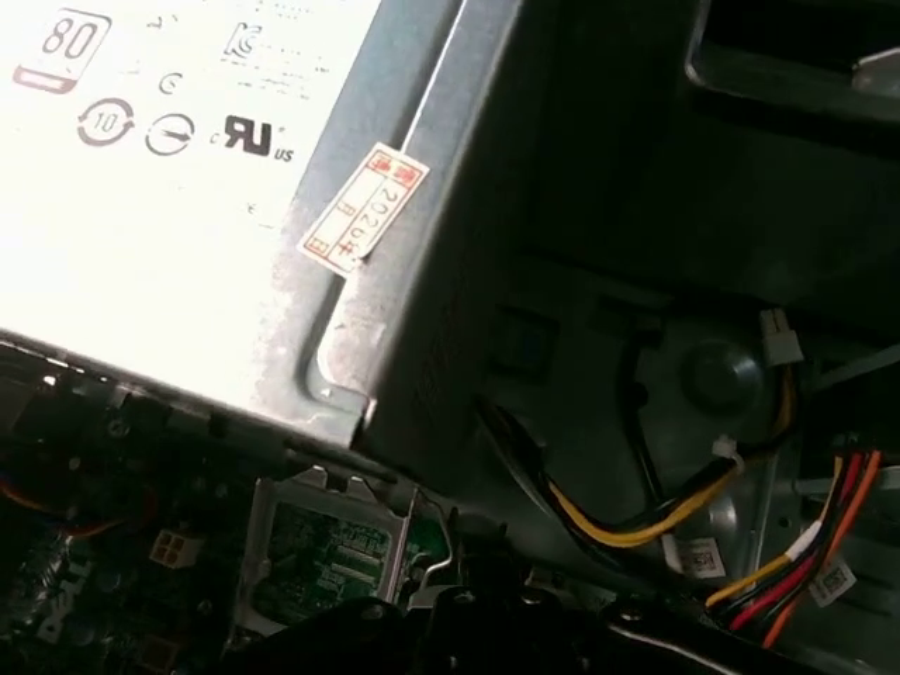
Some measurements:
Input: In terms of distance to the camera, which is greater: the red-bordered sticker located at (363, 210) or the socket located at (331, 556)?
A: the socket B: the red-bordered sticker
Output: A
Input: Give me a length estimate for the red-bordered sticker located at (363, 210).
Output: 0.6 inches
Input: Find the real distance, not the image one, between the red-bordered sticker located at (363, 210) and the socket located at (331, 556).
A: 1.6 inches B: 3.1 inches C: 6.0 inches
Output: C
